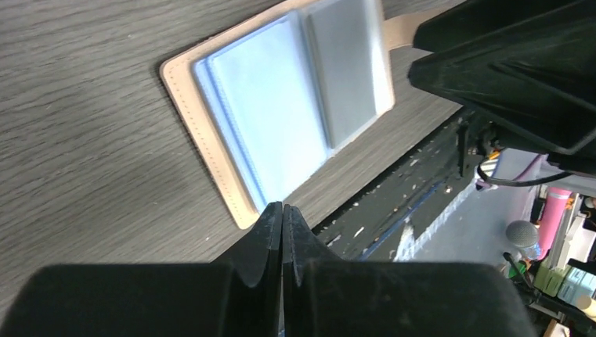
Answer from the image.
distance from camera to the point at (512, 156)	52.8 centimetres
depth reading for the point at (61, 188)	13.0 centimetres
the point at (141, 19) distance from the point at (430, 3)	23.5 centimetres
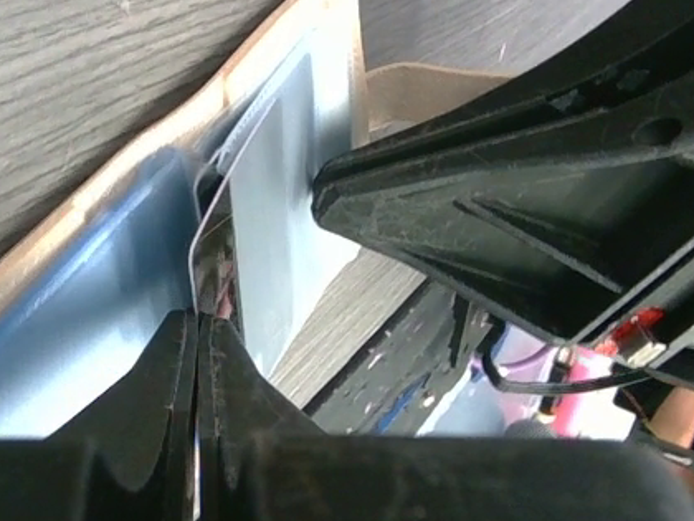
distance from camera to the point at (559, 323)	20.8 centimetres
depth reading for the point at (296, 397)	26.2 centimetres
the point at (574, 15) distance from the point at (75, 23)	35.8 centimetres
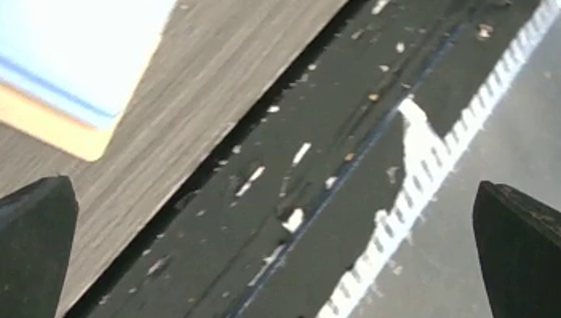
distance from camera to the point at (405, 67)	38.8 centimetres
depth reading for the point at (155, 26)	27.2 centimetres
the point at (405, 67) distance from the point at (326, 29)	6.1 centimetres
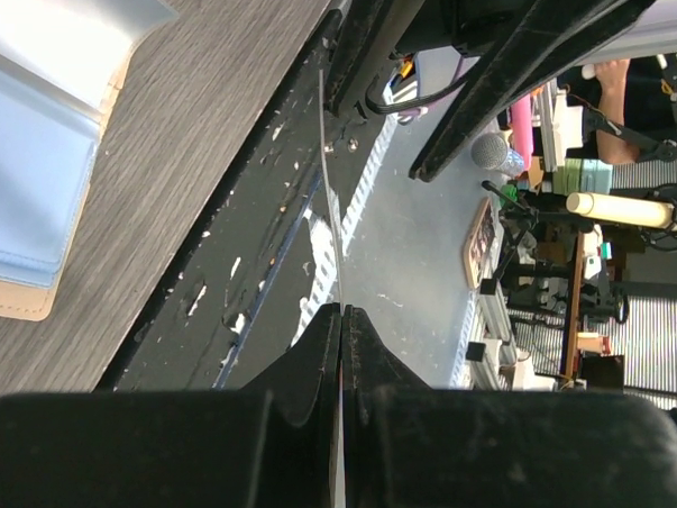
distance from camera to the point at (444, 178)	59.7 centimetres
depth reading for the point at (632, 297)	384.0 centimetres
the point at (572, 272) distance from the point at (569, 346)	54.3 centimetres
